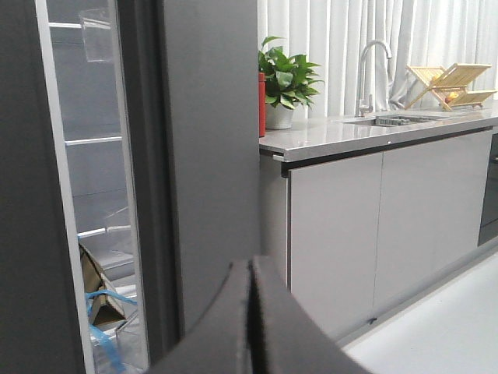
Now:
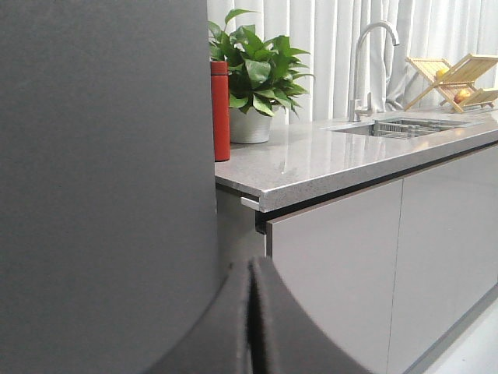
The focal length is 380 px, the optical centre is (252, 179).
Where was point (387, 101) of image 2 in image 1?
[391, 102]
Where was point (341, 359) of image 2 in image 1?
on the gripper
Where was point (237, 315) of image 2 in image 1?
on the gripper
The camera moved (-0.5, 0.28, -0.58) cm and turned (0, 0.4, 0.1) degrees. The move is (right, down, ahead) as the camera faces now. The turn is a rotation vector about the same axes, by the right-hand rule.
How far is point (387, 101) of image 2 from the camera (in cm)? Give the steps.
Same point in image 1: (391, 102)
Lens distortion: small
Corrected for the turn = (391, 102) rotated by (0, -0.4, -0.1) degrees = (388, 102)
Parallax in x = 388 − 387 = 1 px, too small to triangulate
Estimated depth ≈ 228.2 cm
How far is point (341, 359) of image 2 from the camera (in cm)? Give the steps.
Same point in image 1: it moves with the camera, so can't triangulate
Estimated depth ≈ 6.6 cm
